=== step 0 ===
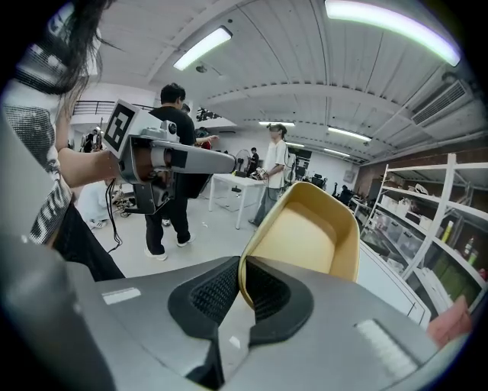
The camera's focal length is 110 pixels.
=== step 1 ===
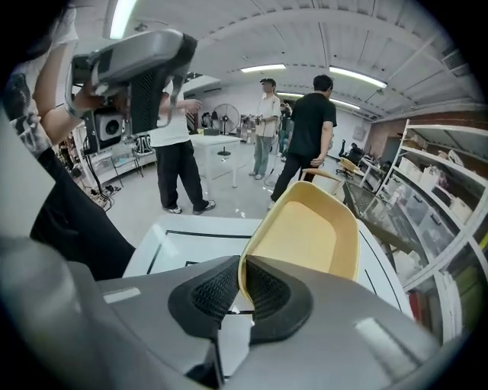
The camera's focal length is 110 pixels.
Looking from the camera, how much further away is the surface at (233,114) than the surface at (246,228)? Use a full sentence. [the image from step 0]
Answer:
Relative to the surface at (246,228), the surface at (233,114) is further back by 2.07 meters.
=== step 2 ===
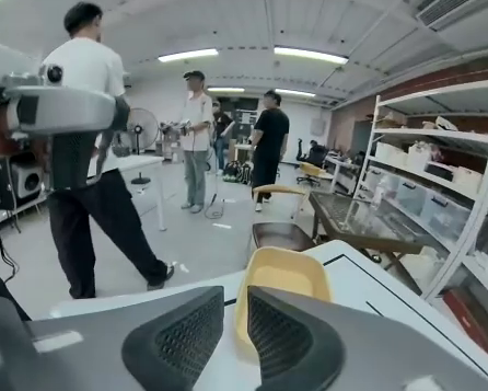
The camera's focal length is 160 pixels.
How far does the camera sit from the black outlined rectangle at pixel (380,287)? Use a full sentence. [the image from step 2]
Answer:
The distance from the camera to the black outlined rectangle at pixel (380,287) is 0.26 meters.
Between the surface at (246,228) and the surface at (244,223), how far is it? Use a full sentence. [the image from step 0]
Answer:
The estimated distance from the surface at (246,228) to the surface at (244,223) is 0.16 meters.
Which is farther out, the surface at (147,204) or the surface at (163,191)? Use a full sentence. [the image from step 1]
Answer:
In terms of distance to the camera, between the surface at (147,204) and the surface at (163,191) the larger belongs to the surface at (147,204).
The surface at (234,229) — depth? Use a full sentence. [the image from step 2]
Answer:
Judging by eye, the surface at (234,229) is 1.90 meters from the camera.
